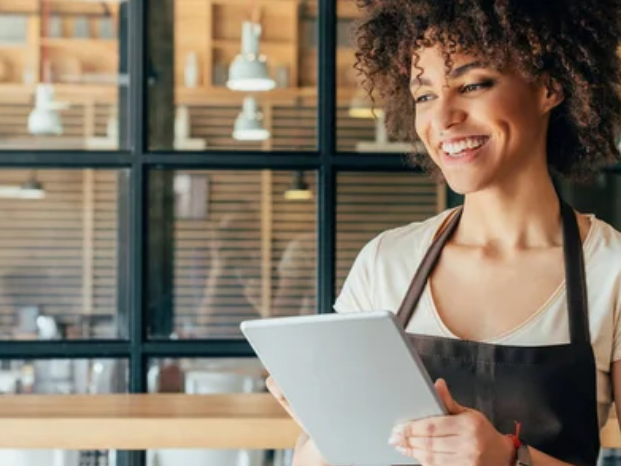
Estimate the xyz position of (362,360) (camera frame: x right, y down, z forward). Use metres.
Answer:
(0.06, 0.15, 1.28)

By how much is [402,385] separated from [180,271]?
1.56 m

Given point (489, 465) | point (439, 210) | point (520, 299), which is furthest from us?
point (439, 210)

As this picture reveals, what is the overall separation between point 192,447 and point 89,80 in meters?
0.99

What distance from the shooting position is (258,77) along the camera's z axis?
8.92 feet

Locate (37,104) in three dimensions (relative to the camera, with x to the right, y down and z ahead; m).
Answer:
(-0.67, -0.32, 2.75)

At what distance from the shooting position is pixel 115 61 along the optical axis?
9.06 ft

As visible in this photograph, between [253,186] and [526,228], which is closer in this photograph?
[526,228]

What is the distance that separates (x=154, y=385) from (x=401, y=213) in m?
0.75

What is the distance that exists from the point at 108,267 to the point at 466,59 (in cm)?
151

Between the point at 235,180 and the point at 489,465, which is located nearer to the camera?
the point at 489,465

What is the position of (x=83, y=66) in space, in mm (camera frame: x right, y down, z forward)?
(-559, -411, 2755)

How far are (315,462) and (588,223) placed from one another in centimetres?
53

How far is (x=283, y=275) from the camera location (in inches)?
109

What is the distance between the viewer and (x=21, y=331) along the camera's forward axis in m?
2.79

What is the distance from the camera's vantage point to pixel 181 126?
2759 millimetres

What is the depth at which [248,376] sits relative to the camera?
282cm

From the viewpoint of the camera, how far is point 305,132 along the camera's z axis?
9.04 ft

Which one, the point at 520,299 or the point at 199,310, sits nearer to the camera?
the point at 520,299

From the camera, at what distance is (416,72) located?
1530 millimetres

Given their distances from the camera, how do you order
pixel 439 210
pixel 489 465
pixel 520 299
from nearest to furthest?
pixel 489 465 → pixel 520 299 → pixel 439 210

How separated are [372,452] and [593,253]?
42 cm

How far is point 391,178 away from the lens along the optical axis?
2.75 meters
